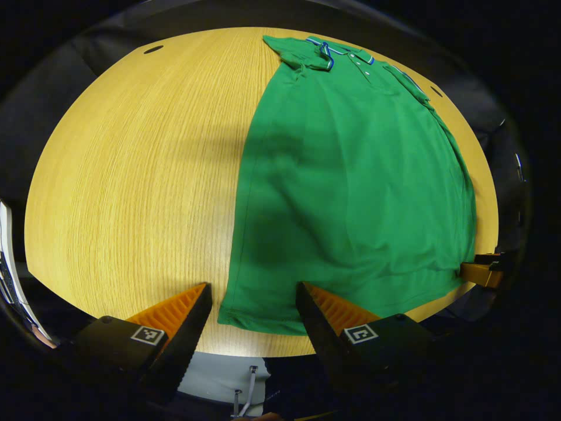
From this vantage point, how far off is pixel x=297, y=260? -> Maybe 14.4 cm.
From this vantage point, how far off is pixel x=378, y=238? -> Maybe 15.0 cm.
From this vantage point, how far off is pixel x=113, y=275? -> Maybe 11.7 cm.
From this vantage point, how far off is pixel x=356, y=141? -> Maybe 16.9 cm.
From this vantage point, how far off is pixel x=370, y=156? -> Maybe 16.8 cm.
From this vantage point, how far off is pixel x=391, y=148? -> Maybe 17.4 cm.
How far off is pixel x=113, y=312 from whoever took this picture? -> About 10.8 cm.
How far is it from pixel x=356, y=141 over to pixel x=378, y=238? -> Approximately 10.9 cm.
